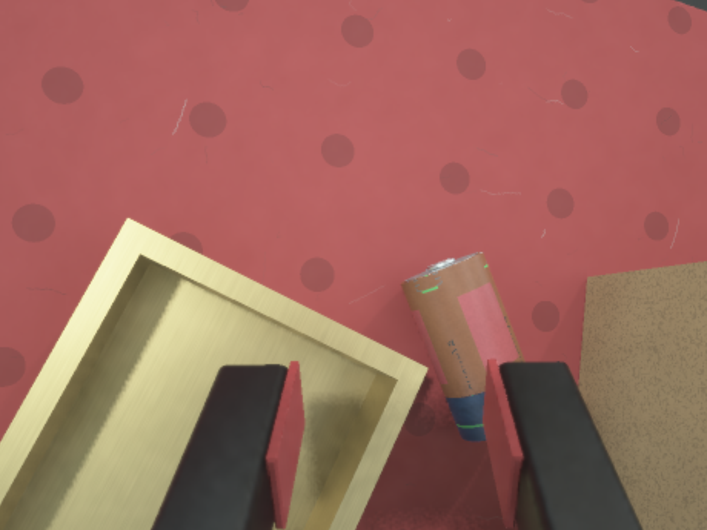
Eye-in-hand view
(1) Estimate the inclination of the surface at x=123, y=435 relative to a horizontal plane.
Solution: approximately 0°
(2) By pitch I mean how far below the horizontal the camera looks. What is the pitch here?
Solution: approximately 76°
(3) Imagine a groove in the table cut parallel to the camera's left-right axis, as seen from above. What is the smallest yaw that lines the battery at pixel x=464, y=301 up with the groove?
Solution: approximately 68°
